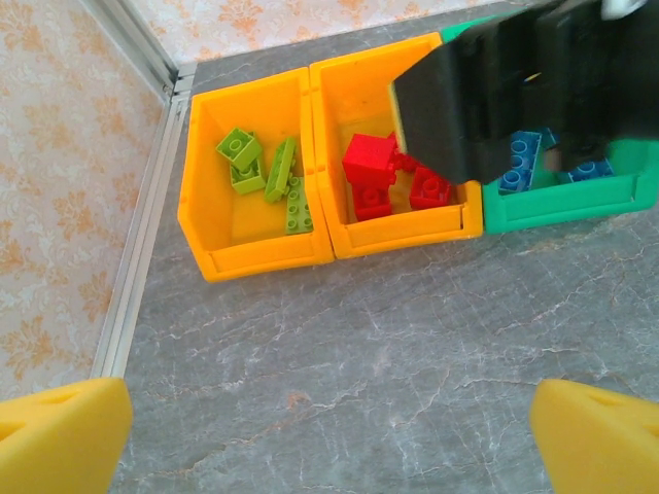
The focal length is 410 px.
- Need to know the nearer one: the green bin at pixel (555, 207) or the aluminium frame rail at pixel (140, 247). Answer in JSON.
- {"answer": "green bin"}
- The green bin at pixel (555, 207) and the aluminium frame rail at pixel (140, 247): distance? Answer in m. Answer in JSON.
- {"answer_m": 0.401}
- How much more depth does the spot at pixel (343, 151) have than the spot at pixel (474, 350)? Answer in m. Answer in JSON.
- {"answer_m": 0.107}
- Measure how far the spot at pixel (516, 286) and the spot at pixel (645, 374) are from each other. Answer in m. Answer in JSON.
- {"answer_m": 0.099}
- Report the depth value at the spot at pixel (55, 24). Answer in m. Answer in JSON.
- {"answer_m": 0.433}
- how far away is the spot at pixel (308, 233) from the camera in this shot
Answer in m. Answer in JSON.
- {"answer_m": 0.370}
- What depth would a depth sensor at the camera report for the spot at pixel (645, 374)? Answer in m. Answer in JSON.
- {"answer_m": 0.277}
